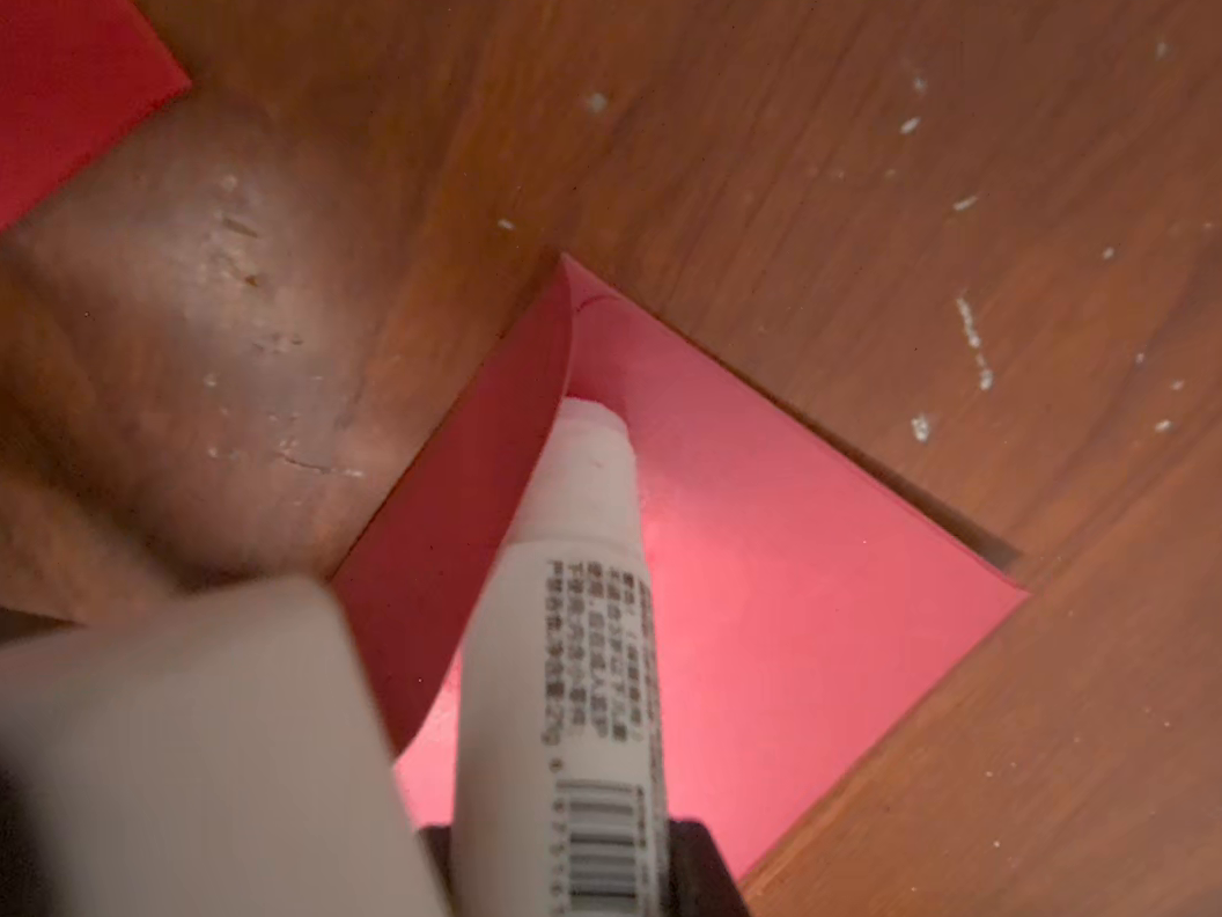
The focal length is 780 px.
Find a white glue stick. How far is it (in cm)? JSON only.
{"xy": [558, 853], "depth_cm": 7.6}
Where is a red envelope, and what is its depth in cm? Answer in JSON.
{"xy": [821, 602], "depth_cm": 15.1}
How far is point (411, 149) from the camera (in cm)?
9.4
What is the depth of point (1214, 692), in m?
0.190
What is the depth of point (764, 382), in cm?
12.1
